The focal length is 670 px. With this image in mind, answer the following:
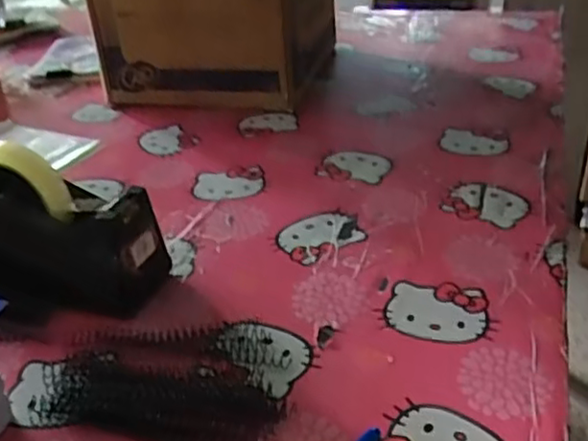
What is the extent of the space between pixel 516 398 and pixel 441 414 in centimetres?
5.5

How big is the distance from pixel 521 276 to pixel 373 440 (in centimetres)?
22.5

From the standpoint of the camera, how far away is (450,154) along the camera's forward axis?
2.535 ft

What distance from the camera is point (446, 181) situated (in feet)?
2.366

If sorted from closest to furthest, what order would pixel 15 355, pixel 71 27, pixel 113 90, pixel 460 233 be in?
pixel 15 355 < pixel 460 233 < pixel 113 90 < pixel 71 27

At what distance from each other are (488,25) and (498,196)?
58.8cm

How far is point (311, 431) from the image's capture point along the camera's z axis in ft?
1.465

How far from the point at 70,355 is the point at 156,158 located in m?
0.353

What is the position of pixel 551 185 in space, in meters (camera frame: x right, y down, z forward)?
(0.262, -0.036, 0.704)

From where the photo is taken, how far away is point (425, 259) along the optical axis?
60.9cm

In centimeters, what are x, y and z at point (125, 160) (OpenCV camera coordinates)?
(-21.3, -7.6, 83.9)

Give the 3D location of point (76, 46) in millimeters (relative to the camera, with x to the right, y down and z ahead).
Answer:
(-413, -331, 1259)

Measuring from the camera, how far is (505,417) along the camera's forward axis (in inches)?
17.96

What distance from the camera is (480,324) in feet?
1.737

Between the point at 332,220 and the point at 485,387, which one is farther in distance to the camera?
the point at 332,220

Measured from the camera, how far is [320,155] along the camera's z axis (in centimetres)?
77.2

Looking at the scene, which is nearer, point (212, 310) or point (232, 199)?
point (212, 310)

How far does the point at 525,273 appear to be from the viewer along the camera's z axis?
0.585m

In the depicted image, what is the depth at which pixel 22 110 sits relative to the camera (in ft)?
3.218

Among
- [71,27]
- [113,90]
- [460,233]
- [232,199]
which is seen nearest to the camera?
[460,233]

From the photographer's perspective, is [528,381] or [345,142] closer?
[528,381]

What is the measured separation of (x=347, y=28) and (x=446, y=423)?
0.889 meters

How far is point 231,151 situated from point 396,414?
0.436 metres
